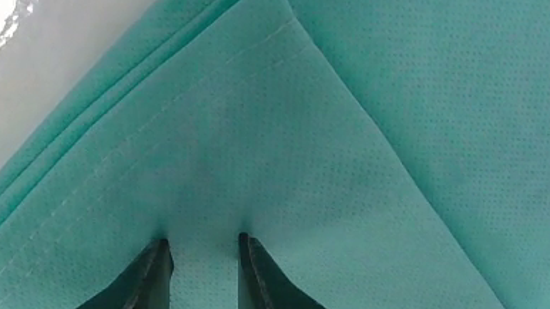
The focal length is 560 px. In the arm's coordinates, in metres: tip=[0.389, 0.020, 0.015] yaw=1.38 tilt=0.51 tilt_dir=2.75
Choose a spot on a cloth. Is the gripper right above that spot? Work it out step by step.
Cloth: pixel (395, 83)
Where the gripper would land: (197, 243)
Offset right in the picture ≈ 0.052 m
Offset up in the picture ≈ 0.043 m
Picture right, in the arm's axes = (cos(yaw), sin(yaw)) = (cos(1.38), sin(1.38)) = (0.190, 0.982)
Picture up, in the arm's axes = (-sin(yaw), cos(yaw)) = (-0.982, 0.190)
Move = offset right × picture right + offset up × picture up = 0.052 × (0.190, 0.982) + 0.043 × (-0.982, 0.190) = (-0.032, 0.059) m
Goal = tip + move = (0.389, 0.020) + (-0.032, 0.059) = (0.357, 0.079) m
Length of the move = √((-0.032)² + 0.059²) = 0.067 m
Lined up (within 0.02 m)? 0.067 ≥ 0.02, so no
